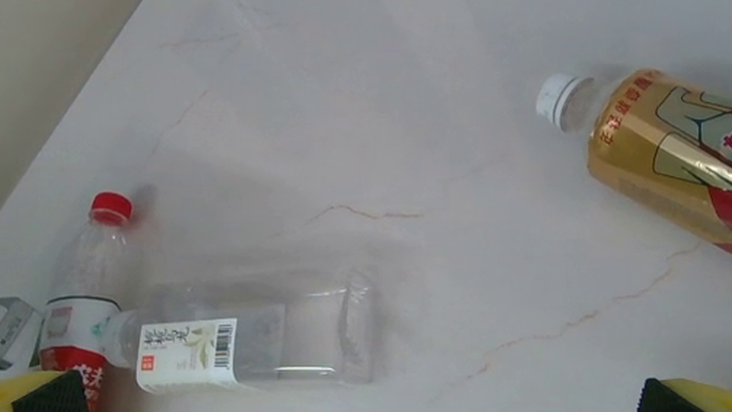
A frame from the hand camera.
Input: In a re-render with exponential distance fog, which would show weaker contrast, the gold-and-red bottle at pixel (726, 168) or the white-and-red labelled bottle at pixel (92, 277)?
Output: the white-and-red labelled bottle
Input: From the camera's view, does putting your hand on the left side of the gold-and-red bottle at pixel (726, 168) and pushing move the gold-and-red bottle at pixel (726, 168) toward the white-and-red labelled bottle at pixel (92, 277)?
Output: no
Input: If the image is covered over from the bottom upward, is the gold-and-red bottle at pixel (726, 168) hidden before the white-and-red labelled bottle at pixel (92, 277)?
Output: no
Input: If pixel rows were numbered from the bottom of the photo upward, which of the gold-and-red bottle at pixel (726, 168) or the white-and-red labelled bottle at pixel (92, 277) would sit on a higher-numbered row?
Output: the gold-and-red bottle
Input: If the camera were level and pointing due south, would the white-and-red labelled bottle at pixel (92, 277) be toward the east or west?
Output: east
